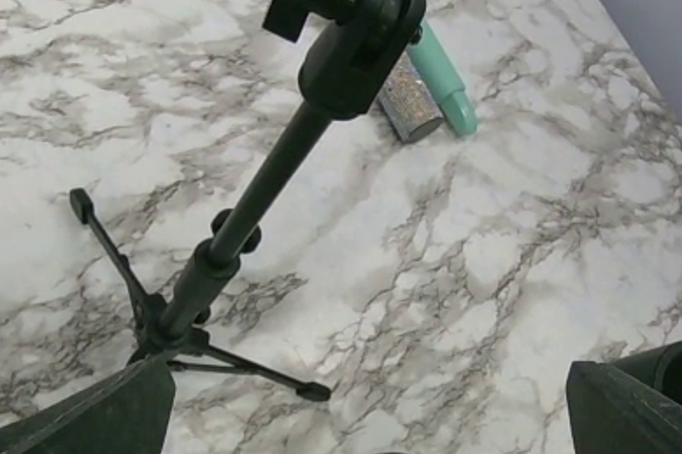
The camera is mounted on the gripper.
**Determine whether the gripper is lined up with the stand @ (297, 141) to a tolerance of 3.8cm.
A) No
B) Yes**
B)

